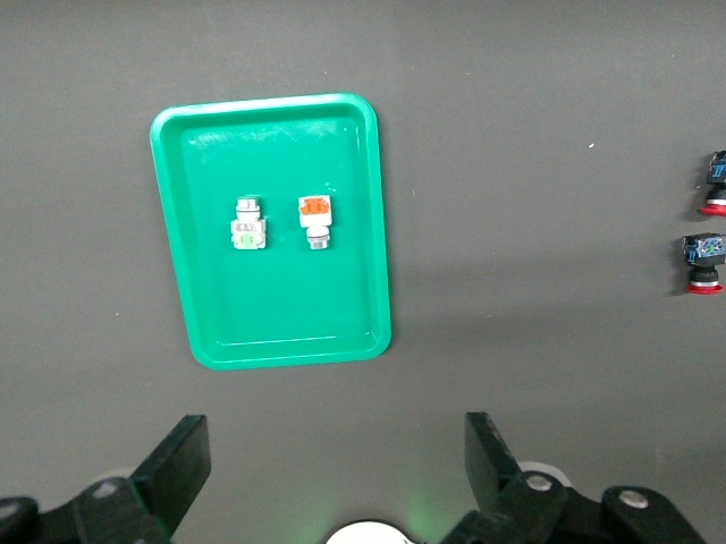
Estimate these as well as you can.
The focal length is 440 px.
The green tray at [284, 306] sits 43.9 centimetres from the gripper's fingertips.
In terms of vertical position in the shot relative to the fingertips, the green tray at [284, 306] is further up.
